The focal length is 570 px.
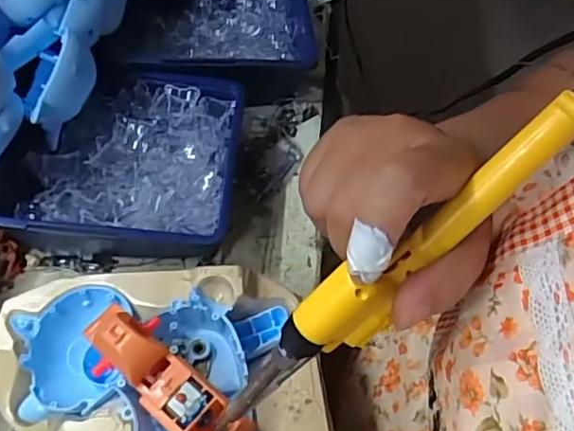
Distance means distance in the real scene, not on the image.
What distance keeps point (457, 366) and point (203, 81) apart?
282 millimetres

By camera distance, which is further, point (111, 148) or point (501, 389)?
point (111, 148)

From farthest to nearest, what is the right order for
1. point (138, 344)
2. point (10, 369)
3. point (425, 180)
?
1. point (10, 369)
2. point (138, 344)
3. point (425, 180)

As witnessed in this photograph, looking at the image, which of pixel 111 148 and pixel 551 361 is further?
pixel 111 148

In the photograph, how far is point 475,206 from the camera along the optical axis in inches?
8.98

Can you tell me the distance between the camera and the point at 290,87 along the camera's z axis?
0.488 meters

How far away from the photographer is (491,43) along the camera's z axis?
5.215ft

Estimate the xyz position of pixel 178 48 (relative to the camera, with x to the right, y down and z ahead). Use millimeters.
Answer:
(-92, -142, 483)

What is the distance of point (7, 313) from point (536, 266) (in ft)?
0.962

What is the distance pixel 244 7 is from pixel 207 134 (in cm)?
15.8

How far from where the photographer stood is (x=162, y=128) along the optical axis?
0.426 m

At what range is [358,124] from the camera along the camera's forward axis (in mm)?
250

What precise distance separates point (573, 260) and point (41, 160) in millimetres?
349

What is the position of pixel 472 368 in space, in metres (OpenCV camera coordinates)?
(0.080, 0.066, 0.244)

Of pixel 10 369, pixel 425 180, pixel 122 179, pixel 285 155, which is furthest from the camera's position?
pixel 285 155

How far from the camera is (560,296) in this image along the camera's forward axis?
220 millimetres

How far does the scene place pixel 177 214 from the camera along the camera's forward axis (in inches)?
15.58

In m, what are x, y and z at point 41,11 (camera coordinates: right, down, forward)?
(-0.163, -0.136, 0.383)

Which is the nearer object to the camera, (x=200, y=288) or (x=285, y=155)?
(x=200, y=288)

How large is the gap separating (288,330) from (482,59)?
5.042 feet

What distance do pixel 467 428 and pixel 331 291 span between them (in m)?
0.083

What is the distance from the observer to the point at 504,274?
245 millimetres

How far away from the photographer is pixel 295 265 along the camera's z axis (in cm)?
41.1
